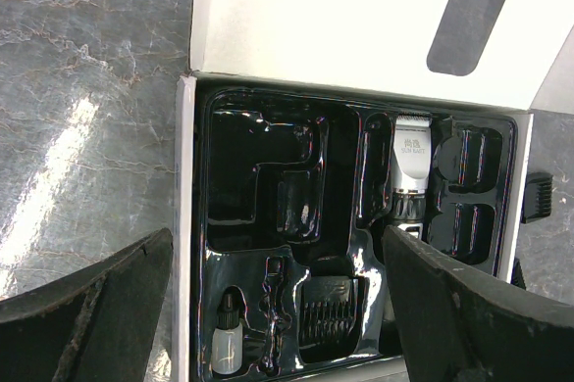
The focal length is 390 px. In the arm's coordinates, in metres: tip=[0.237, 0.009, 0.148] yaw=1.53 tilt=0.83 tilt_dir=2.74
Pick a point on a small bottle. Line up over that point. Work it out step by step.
Small bottle: at (227, 358)
Going straight down, the gripper lands at: (212, 194)
Gap right in the image ≈ -0.001 m
Gap up in the image ≈ -0.102 m
Image right, in the arm's axes = (cos(yaw), sin(yaw)) = (cos(1.53), sin(1.53)) = (0.041, 0.999)
Image up, in the arm's axes = (-sin(yaw), cos(yaw)) = (-0.999, 0.041)
Move = gap right × image right + gap up × image up = -0.001 × (0.041, 0.999) + (-0.102) × (-0.999, 0.041) = (0.102, -0.005) m
Goal = tip + move = (0.237, 0.009) + (0.102, -0.005) = (0.339, 0.004) m
Length of the move = √(0.102² + (-0.005)²) = 0.102 m
Lined up before moving (within 0.02 m)? 0.102 ≥ 0.02, so no
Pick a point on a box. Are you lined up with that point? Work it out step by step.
Box: at (359, 25)
Going straight down, the gripper lands at: (212, 194)
Gap right in the image ≈ 0.072 m
Gap up in the image ≈ 0.102 m
Image right, in the arm's axes = (cos(yaw), sin(yaw)) = (cos(1.53), sin(1.53)) = (0.041, 0.999)
Image up, in the arm's axes = (-sin(yaw), cos(yaw)) = (-0.999, 0.041)
Move = gap right × image right + gap up × image up = 0.072 × (0.041, 0.999) + 0.102 × (-0.999, 0.041) = (-0.099, 0.076) m
Goal = tip + move = (0.237, 0.009) + (-0.099, 0.076) = (0.138, 0.085) m
Length of the move = √((-0.099)² + 0.076²) = 0.125 m
Lined up (within 0.02 m)? 0.125 ≥ 0.02, so no
